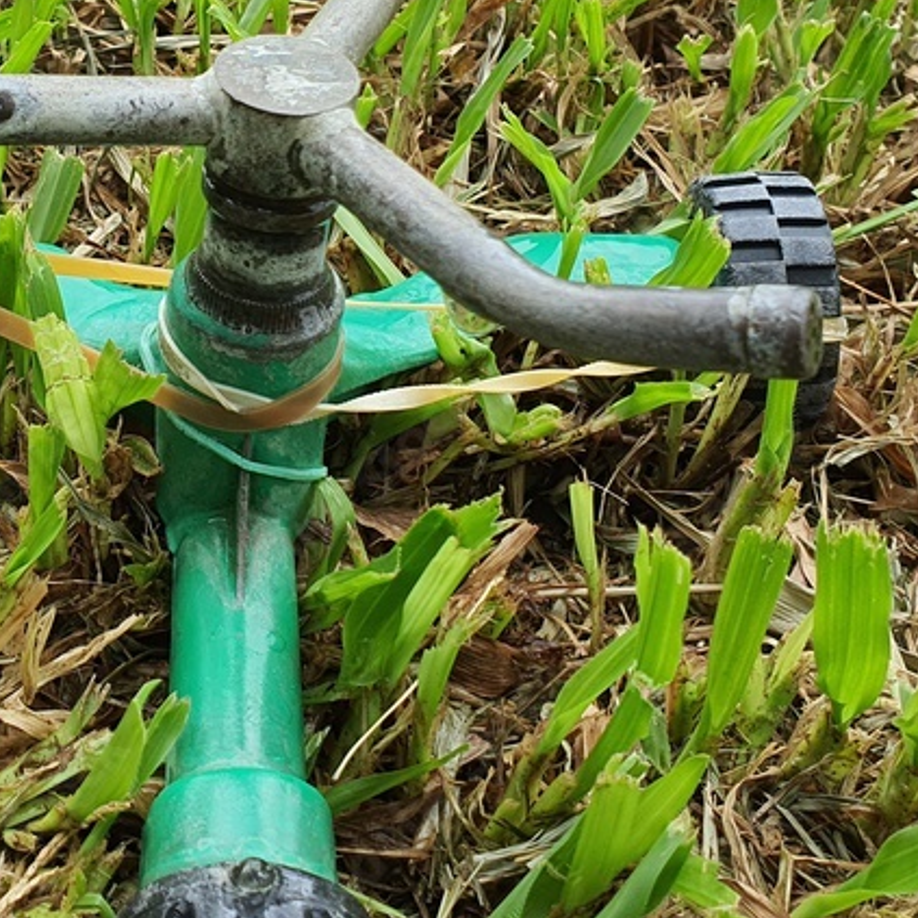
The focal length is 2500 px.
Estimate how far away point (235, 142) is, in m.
0.408
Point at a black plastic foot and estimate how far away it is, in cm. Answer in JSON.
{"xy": [780, 257], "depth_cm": 49.5}
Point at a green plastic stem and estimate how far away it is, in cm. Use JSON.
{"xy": [239, 623], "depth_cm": 43.2}
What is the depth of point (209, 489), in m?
0.452
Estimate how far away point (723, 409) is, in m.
0.495
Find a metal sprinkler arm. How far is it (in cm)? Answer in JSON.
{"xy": [283, 163], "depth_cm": 40.4}
